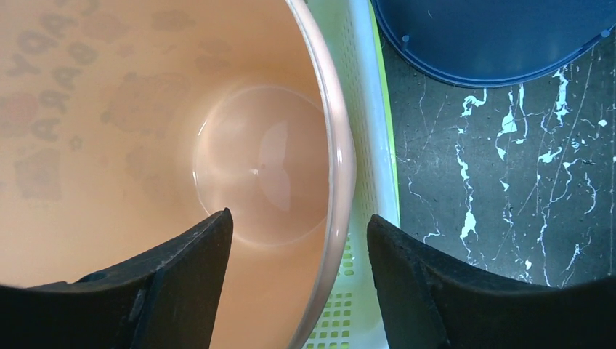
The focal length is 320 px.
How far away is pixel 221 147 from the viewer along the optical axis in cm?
35.8

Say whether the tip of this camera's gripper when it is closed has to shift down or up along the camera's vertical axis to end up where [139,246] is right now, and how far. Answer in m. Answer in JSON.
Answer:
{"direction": "down", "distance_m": 0.046}

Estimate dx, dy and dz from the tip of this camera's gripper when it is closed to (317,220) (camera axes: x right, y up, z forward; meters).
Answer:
(0.019, -0.028, 0.193)

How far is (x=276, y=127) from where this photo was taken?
0.34 meters

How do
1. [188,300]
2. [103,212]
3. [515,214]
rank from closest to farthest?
[188,300]
[103,212]
[515,214]

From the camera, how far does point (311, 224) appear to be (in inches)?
13.52

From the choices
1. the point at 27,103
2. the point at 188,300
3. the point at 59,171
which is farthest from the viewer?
the point at 59,171

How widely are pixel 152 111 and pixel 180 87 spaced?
0.114 feet

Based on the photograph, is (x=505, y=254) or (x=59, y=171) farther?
(x=505, y=254)

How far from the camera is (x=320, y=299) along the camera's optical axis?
119 millimetres

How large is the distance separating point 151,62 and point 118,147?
0.265ft

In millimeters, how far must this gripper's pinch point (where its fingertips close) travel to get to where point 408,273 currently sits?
70

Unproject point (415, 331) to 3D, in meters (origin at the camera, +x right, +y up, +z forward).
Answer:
(0.030, -0.041, 0.084)

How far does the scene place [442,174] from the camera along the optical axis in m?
0.33

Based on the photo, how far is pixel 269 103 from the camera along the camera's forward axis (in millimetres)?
341

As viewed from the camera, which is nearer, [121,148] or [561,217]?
[121,148]

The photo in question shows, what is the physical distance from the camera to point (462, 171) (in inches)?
12.86

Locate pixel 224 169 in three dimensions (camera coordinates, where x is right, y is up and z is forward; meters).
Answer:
(-0.090, 0.010, 0.360)

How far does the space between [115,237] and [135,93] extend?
5.00 inches

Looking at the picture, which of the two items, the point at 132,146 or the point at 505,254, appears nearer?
the point at 132,146

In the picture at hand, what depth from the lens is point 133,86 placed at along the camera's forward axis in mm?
263

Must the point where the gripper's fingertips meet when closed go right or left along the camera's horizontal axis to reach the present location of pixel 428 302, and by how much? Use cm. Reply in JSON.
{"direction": "right", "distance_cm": 3.2}

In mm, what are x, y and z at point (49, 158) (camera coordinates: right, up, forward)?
(-183, 14, 225)

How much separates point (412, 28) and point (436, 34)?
0.03 m

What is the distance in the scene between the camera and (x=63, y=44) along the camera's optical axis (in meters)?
0.20

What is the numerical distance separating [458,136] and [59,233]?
0.37m
